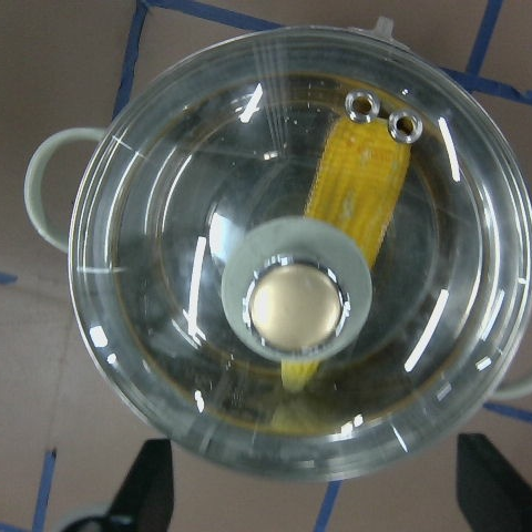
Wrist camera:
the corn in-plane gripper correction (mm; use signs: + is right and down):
40, -83
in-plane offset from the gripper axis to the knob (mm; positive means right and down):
-2, -36
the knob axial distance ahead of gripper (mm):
51
